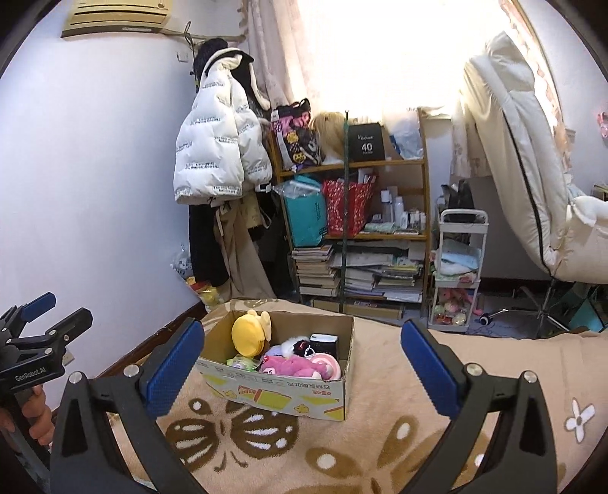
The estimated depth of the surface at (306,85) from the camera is 100.2 centimeters.
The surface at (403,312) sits 108.8 centimeters from the camera.
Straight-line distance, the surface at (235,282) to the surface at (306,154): 76.7 centimeters.
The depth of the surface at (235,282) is 125.2 centimeters.
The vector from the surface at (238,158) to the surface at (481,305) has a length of 139.2 centimeters.
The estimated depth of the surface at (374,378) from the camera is 36.3 centimeters.
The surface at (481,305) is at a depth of 96.3 centimeters.
